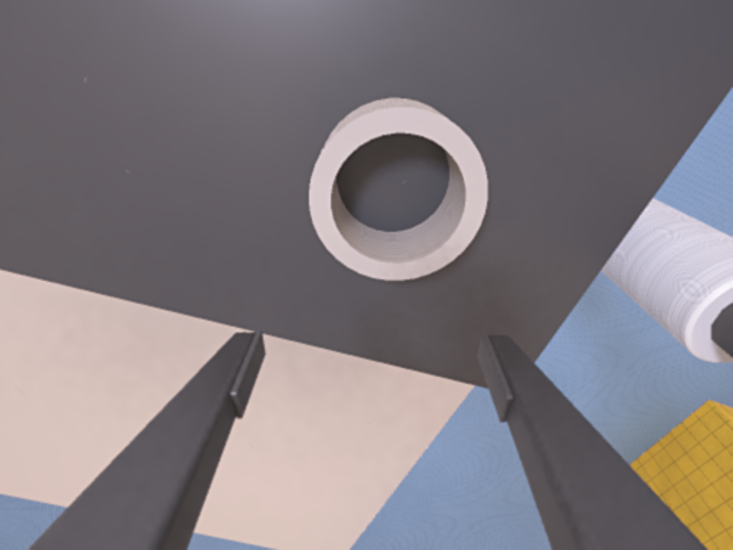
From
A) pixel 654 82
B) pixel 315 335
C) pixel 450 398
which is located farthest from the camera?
pixel 450 398

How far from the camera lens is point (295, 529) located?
18.85 inches

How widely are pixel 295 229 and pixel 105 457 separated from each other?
1.150 ft

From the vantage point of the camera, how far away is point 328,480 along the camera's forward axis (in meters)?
0.428

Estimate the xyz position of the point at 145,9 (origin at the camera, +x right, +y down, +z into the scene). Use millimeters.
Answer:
(-122, -146, 209)

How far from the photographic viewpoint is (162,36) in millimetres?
215

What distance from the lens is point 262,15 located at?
210mm

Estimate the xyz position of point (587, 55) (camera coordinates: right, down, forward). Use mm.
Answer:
(128, -127, 219)

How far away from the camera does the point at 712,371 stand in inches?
50.54

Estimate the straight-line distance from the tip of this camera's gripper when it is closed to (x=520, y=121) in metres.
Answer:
0.193

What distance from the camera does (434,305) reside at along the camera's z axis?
0.306m

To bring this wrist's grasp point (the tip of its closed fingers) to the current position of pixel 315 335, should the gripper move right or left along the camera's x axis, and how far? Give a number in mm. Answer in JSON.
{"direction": "left", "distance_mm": 44}

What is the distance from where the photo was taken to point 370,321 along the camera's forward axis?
0.314 metres

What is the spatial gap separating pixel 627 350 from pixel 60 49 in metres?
1.495

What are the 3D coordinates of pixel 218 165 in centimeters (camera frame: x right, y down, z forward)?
(-9.8, -7.2, 25.1)

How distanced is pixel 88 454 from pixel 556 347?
48.49 inches

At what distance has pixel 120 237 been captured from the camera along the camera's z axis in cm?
27.6

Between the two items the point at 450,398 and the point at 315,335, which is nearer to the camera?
the point at 315,335

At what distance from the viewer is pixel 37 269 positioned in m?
0.290

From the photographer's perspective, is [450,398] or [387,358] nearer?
[387,358]

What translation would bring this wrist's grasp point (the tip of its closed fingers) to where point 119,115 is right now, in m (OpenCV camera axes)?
(-0.155, -0.120, 0.121)

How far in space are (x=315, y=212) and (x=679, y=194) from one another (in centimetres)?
114.3

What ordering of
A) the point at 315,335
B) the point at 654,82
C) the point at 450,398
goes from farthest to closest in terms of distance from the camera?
1. the point at 450,398
2. the point at 315,335
3. the point at 654,82

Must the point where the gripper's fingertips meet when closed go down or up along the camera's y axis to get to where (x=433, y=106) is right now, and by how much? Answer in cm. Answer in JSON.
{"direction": "up", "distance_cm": 12.4}

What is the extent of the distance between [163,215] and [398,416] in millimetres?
274

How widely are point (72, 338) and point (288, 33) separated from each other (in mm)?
305
